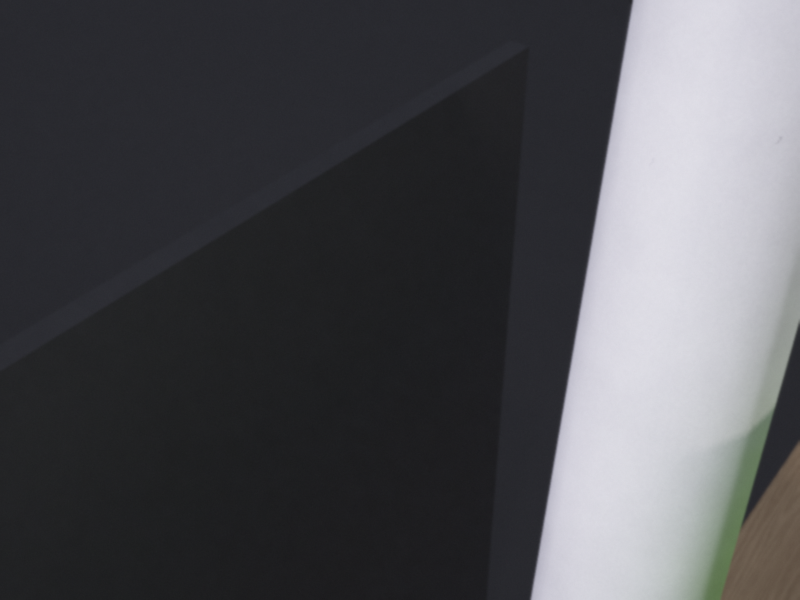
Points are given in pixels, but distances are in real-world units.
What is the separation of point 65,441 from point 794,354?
1.55 metres

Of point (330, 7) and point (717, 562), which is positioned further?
point (330, 7)

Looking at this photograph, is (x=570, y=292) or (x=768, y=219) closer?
(x=768, y=219)

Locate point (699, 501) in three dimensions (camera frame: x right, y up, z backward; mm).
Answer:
(69, -46, -253)

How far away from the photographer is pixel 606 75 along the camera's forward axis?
2.85 metres

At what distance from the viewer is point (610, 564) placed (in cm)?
26.6

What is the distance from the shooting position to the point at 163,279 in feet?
2.30

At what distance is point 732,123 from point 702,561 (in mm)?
111

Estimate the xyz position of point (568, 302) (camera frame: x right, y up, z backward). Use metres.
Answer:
(0.317, -0.005, -2.062)

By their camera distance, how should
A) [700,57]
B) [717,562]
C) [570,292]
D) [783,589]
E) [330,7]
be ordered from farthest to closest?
[330,7] > [570,292] > [783,589] > [717,562] > [700,57]

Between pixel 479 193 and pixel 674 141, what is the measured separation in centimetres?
78.8

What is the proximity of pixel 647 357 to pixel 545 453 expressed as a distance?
1531 millimetres

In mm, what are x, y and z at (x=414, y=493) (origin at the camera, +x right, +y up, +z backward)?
(15, -199, -1130)

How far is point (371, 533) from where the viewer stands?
3.554ft

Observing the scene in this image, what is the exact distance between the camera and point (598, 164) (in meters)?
2.48

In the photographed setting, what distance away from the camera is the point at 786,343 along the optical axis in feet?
0.79

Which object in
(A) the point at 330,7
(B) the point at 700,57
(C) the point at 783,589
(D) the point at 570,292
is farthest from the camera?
(A) the point at 330,7

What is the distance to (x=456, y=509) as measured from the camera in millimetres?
1238

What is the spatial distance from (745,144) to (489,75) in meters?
0.74

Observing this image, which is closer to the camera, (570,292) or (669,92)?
(669,92)

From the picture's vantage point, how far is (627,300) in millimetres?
237

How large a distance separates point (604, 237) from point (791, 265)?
0.129 feet

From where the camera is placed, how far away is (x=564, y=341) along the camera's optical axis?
1968 millimetres
